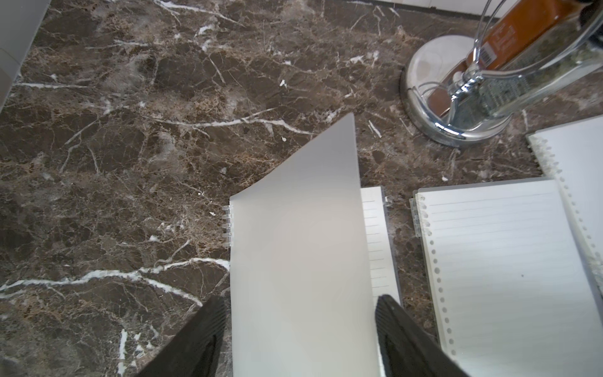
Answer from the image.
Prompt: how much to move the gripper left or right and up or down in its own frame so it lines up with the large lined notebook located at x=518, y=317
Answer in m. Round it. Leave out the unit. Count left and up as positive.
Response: [-0.24, -0.13]

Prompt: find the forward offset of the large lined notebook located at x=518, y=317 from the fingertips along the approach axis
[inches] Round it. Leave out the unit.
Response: 3

